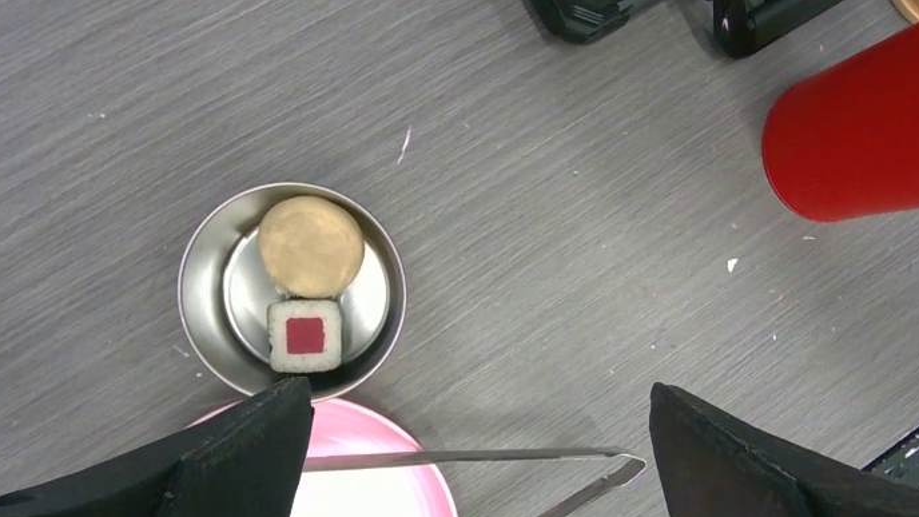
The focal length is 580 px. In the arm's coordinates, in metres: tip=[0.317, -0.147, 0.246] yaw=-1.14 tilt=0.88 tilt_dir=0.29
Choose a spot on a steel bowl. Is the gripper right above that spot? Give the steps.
Steel bowl: pixel (197, 267)
Where the gripper would land: (425, 350)
Error right in the image: about -0.124 m
Error up in the image: about 0.047 m
Image right, in the arm's axes = (cos(yaw), sin(yaw)) = (cos(-1.14), sin(-1.14)) = (0.418, -0.909)
Image up, in the arm's axes = (-sin(yaw), cos(yaw)) = (0.909, 0.418)
Move = error right * image right + error up * image up = -0.124 * (0.418, -0.909) + 0.047 * (0.909, 0.418) = (-0.009, 0.132) m
New position = tip + move = (0.317, -0.147) + (-0.009, 0.132) = (0.308, -0.015) m
Length of the move = sqrt((-0.009)^2 + 0.132^2) = 0.132 m
Lined up (within 0.02 m)? 0.132 >= 0.02, so no
